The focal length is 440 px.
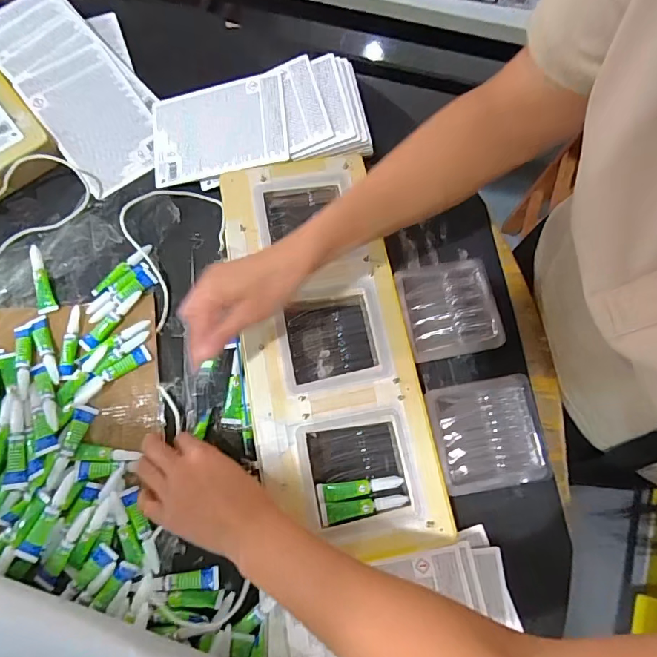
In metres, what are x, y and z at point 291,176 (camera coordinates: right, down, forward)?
(-0.042, -0.174, 0.510)

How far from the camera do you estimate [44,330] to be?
47.9 cm

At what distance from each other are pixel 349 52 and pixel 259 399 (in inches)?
25.71

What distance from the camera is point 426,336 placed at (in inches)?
19.12

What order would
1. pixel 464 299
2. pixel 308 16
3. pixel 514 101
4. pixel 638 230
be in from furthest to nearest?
pixel 308 16
pixel 464 299
pixel 514 101
pixel 638 230

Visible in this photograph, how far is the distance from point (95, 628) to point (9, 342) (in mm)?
296

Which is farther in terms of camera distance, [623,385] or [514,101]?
[623,385]

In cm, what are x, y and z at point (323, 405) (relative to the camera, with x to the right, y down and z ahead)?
(-0.5, 7.6, 43.9)

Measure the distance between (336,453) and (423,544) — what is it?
0.11 meters

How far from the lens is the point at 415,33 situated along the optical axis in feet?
2.27

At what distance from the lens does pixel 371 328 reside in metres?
0.47

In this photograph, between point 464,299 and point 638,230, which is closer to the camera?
point 638,230

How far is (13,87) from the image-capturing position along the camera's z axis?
0.53 m

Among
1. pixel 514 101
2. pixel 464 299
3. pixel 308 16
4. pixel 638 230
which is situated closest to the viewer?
pixel 638 230

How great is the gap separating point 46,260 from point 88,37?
0.949 ft

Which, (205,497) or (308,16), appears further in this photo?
(308,16)

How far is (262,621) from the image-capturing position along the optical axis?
15.92 inches

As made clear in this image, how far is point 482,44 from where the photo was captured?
0.68 metres

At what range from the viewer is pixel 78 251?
51.6 centimetres

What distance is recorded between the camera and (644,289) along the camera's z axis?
26.3 centimetres

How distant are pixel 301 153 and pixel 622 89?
13.60 inches

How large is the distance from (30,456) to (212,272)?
0.26m

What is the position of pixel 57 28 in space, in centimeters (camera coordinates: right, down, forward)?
(-33.5, -37.1, 55.0)
